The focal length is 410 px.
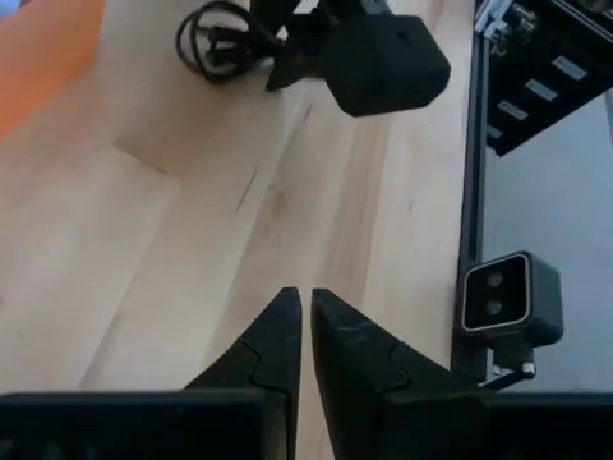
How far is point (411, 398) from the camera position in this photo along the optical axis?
0.054 metres

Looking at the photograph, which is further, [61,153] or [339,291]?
[339,291]

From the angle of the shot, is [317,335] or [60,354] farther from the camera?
[60,354]

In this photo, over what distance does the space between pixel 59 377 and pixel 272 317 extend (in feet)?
0.428

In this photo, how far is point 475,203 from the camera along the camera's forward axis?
326 millimetres

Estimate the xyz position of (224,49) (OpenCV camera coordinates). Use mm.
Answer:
(-56, -121, 273)

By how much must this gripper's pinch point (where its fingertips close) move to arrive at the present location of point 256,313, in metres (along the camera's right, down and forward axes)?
(-0.027, 0.024, 0.106)

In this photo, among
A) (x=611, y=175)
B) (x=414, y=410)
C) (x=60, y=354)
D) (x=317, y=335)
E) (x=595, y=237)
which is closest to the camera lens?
(x=414, y=410)

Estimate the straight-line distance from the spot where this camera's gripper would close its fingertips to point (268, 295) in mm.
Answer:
116

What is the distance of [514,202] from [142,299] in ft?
5.586

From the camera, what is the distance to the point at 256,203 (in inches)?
9.55

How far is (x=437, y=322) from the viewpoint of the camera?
267mm

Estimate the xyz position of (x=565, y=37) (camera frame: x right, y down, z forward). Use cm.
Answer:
(30.0, -22.5, 51.0)

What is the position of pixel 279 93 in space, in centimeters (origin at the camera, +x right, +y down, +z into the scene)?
(-2.0, -9.4, 28.7)

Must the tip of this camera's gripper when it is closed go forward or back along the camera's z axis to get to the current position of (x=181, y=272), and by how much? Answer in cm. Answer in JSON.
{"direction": "forward", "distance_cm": 9.5}

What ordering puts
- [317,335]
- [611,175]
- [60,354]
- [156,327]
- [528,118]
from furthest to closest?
[611,175] > [528,118] > [156,327] > [60,354] > [317,335]

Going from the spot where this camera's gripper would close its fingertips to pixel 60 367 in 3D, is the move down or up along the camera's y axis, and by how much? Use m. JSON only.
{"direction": "down", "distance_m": 0.038}

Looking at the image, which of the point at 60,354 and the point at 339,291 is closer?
the point at 60,354

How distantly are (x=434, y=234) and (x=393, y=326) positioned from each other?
0.260 feet

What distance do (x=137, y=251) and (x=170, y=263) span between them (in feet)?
0.057

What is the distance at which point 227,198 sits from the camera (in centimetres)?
23.5

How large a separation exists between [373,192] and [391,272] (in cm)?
5.7

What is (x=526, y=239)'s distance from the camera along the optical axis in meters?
1.595

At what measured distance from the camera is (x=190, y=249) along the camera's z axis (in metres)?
0.212

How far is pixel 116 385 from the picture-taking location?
0.171 metres

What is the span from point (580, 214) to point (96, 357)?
2079 mm

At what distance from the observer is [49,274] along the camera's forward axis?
175mm
